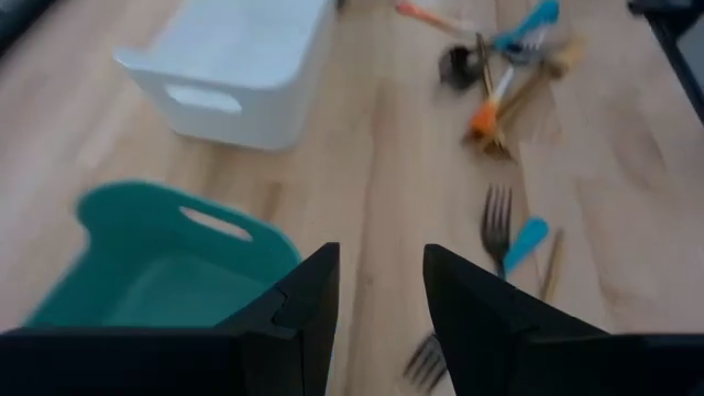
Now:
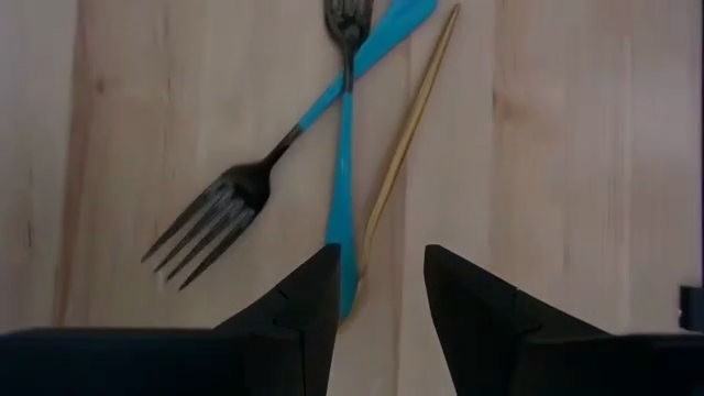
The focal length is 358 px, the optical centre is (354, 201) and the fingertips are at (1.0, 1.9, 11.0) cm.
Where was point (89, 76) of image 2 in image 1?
[363, 274]
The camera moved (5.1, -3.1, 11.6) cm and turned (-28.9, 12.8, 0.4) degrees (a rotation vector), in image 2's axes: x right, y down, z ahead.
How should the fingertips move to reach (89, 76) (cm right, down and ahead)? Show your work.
In image 1: (363, 274)
Lens distortion: small
Corrected for the turn = (363, 274) rotated by (28.9, -12.8, -0.4) degrees = (279, 88)
Disparity in x = 279 − 89 = 190 px
Pixels from centre = 279 − 354 = -75 px
Depth = (focal length × move right − pixels from centre × move ahead) ÷ disparity = (358 × 5.1 − (-75) × 11.6) ÷ 190 = (1825.8 − (-870)) ÷ 190 = 2695.8 ÷ 190 = 14.2 cm
Right of the camera ≈ -10.7 cm
Down from the camera ≈ -5.1 cm
From the fingertips = (right, down, depth) − fingertips = (-10.7, -5.1, 14.2) − (1.0, 1.9, 11.0) = (-11.7, -7.0, 3.2) cm
Would the fingertips close on that exact spot? no
